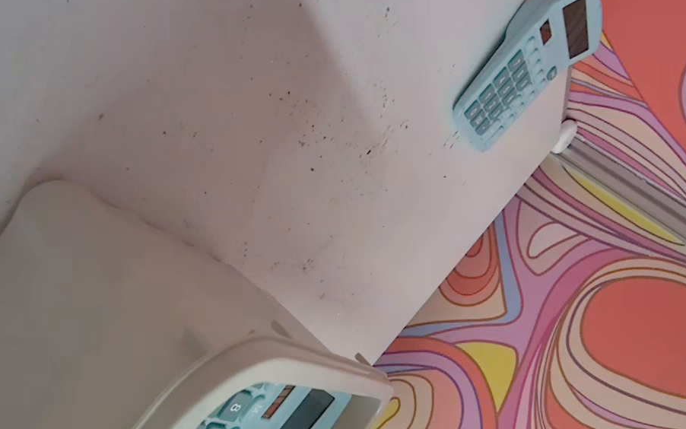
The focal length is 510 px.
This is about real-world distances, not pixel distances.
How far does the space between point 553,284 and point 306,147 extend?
1.954ft

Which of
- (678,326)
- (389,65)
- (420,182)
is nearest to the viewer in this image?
(389,65)

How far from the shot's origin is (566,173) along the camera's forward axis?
870 mm

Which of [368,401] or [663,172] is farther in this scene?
[663,172]

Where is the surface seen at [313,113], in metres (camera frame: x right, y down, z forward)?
(-0.020, -0.059, 0.349)

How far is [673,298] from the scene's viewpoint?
759 millimetres

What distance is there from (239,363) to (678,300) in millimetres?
793

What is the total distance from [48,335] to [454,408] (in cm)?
72.0

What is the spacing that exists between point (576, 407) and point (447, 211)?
363 millimetres

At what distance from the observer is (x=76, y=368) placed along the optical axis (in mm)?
171

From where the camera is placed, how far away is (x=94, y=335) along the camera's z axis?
0.18 meters

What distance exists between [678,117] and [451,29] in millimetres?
399

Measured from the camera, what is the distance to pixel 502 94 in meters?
0.50

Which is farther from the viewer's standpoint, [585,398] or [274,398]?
[585,398]

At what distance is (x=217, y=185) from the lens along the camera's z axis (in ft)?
1.04

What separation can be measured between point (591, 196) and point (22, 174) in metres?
0.82

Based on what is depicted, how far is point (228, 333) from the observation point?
0.565ft

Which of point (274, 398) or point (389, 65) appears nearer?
point (274, 398)

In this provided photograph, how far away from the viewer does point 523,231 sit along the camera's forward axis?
0.86m

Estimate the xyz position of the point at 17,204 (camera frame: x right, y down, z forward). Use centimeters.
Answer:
(-14.8, -0.3, 22.8)

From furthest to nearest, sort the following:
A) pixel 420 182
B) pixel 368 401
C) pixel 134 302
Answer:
pixel 420 182 → pixel 368 401 → pixel 134 302

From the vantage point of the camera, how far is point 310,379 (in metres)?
0.20

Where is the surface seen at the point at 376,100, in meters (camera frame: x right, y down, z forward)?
(0.024, -0.075, 0.393)
